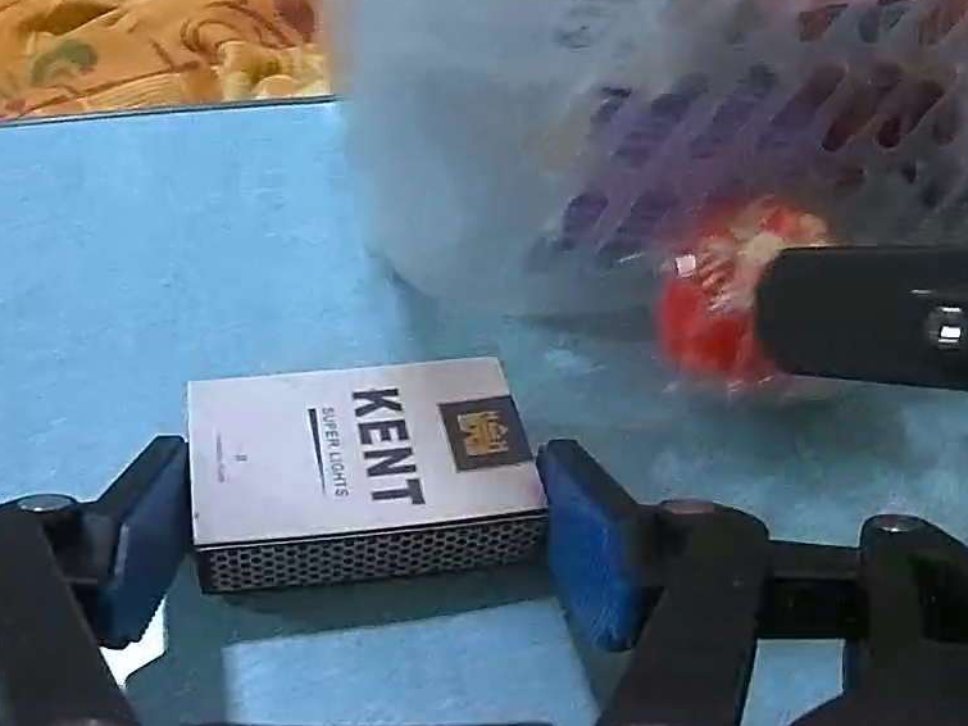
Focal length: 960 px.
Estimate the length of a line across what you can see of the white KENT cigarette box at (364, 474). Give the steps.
Actual span ≈ 3.5 cm
Edge pixels: (355, 369), (374, 580)
Span in pixels = √((374 − 355)² + (580 − 369)²) = 212 px
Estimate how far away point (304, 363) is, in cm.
19.9
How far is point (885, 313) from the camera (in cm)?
11.9
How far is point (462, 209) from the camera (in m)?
0.196
